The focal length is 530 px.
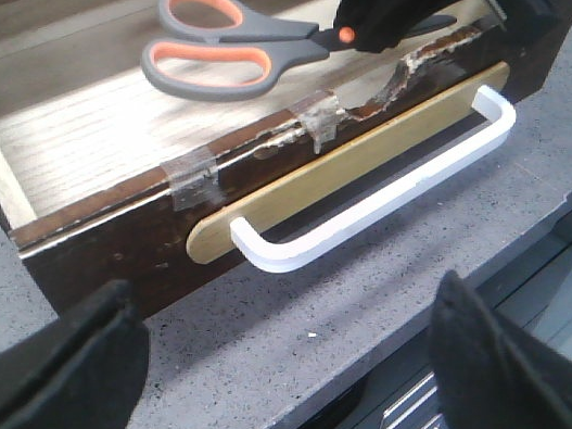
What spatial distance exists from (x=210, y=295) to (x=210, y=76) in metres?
0.150

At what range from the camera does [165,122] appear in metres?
0.311

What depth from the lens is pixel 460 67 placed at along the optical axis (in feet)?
0.840

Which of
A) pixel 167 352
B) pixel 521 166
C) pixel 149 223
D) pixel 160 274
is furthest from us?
pixel 521 166

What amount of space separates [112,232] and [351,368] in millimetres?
204

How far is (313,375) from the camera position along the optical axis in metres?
0.335

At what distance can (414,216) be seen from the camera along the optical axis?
0.413m

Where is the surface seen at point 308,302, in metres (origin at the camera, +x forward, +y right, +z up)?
(0.368, 0.016, -0.061)

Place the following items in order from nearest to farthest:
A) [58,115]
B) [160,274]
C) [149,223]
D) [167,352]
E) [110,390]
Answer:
[110,390]
[149,223]
[160,274]
[58,115]
[167,352]

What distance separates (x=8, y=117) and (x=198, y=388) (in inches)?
7.79

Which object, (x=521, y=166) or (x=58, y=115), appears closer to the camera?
(x=58, y=115)

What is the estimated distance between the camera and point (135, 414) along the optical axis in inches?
12.78

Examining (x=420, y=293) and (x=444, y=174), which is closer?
(x=444, y=174)

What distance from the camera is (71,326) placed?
0.093 m

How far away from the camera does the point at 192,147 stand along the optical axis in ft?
0.968

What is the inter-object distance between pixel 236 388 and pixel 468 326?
0.839ft

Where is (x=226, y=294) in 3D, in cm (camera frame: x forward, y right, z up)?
(37.5, -4.2, -5.6)

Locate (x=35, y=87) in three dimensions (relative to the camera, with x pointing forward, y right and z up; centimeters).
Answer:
(33.3, -15.6, 7.9)

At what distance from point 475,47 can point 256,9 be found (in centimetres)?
18.8

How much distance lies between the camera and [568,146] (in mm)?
455

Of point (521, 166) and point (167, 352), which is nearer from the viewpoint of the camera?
point (167, 352)

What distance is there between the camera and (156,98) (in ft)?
1.070
